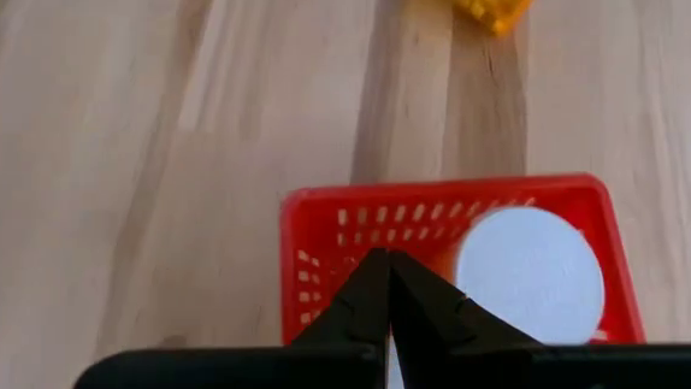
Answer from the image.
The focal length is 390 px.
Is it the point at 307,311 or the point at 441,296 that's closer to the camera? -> The point at 441,296 is the nearer one.
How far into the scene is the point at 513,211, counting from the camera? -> Around 4.6 inches.
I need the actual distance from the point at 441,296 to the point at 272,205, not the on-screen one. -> Around 4.9 inches, point to point.
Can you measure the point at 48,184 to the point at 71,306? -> Just about 2.3 inches.
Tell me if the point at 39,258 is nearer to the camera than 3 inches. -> No.
